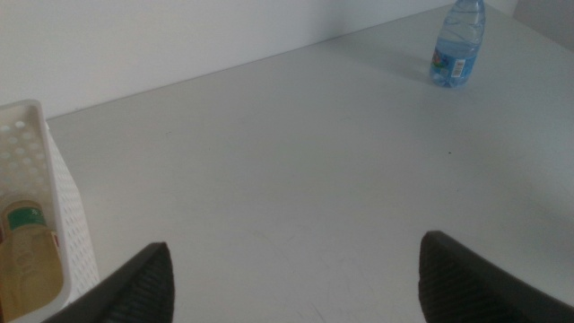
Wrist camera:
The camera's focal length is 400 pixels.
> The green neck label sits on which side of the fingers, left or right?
Left
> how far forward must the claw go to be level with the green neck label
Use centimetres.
About 27.9 centimeters
